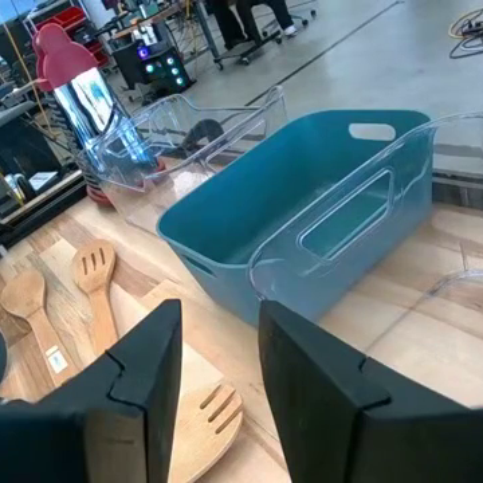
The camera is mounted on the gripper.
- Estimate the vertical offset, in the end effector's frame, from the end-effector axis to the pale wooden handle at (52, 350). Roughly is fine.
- down 0.18 meters
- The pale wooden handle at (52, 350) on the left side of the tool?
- yes
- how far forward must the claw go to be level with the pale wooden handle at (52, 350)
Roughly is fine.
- 0.26 meters
